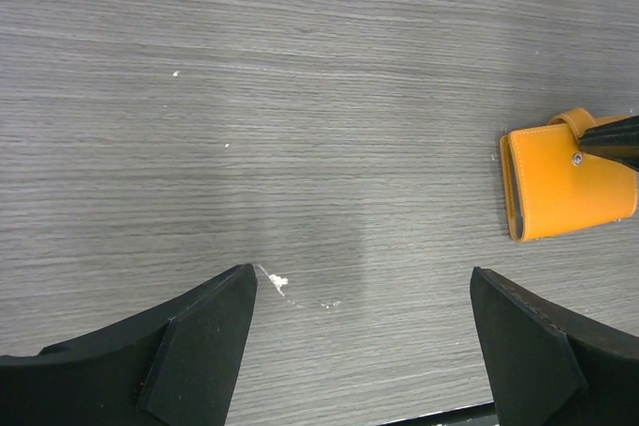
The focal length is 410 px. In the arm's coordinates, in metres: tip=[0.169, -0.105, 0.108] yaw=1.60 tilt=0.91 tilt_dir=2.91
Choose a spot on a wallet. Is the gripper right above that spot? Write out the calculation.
Wallet: pixel (569, 188)
Going straight down, the gripper lands at: (309, 256)
Gap right in the image ~ 0.176 m
Gap up in the image ~ 0.044 m
Image right, in the arm's axes = (cos(yaw), sin(yaw)) = (cos(1.60), sin(1.60)) = (-0.029, 1.000)
Image up, in the arm's axes = (-sin(yaw), cos(yaw)) = (-1.000, -0.029)
Move = gap right * image right + gap up * image up = 0.176 * (-0.029, 1.000) + 0.044 * (-1.000, -0.029) = (-0.049, 0.175) m
Goal = tip + move = (0.169, -0.105) + (-0.049, 0.175) = (0.120, 0.070) m
Length of the move = sqrt((-0.049)**2 + 0.175**2) = 0.182 m
Lined up (within 0.02 m)? 0.182 >= 0.02, so no
